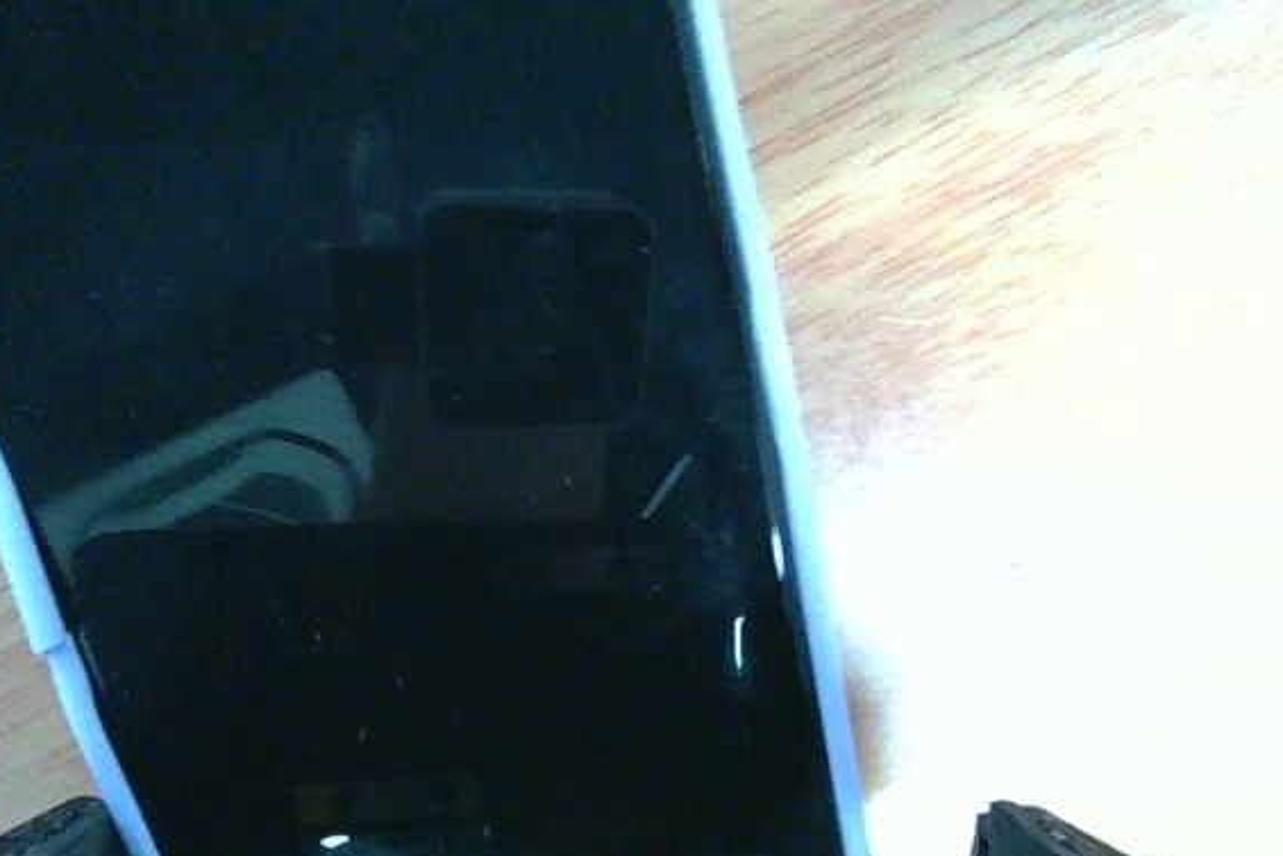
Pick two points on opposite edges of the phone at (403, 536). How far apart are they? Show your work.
Actual span ≈ 7.8 cm
Edge pixels: (18, 600), (805, 471)
Apparent span = √((805 - 18)² + (600 - 471)²) = 798 px
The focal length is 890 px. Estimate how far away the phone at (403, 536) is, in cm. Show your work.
Depth = focal length · actual span / apparent span = 890 · 7.8 / 798 = 8.7 cm
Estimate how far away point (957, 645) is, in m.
0.11
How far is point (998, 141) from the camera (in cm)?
9.6
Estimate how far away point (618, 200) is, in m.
0.08
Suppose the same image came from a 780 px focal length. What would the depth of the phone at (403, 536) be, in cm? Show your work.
Depth = focal length · actual span / apparent span = 780 · 7.8 / 798 = 7.6 cm
